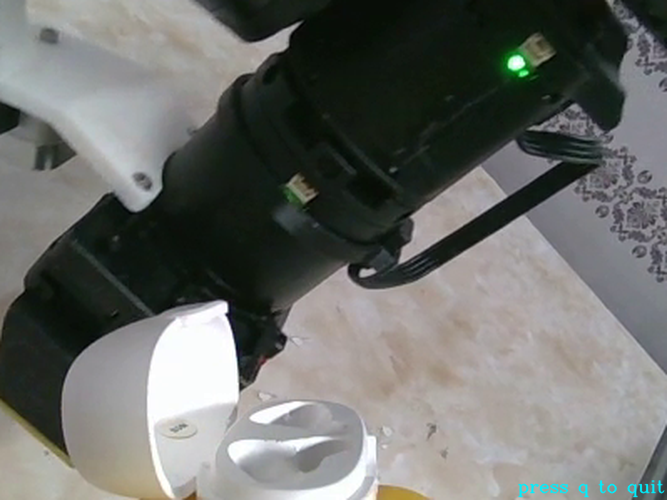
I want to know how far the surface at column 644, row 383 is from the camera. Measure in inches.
25.3
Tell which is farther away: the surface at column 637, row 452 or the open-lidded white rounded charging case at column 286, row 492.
surface at column 637, row 452
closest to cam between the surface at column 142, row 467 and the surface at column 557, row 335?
surface at column 142, row 467
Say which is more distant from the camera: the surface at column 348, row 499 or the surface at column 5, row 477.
surface at column 5, row 477
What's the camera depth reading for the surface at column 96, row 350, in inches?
3.0
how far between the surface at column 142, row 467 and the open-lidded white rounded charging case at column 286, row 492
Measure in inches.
0.6
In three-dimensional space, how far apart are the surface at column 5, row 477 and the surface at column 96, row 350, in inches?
7.8
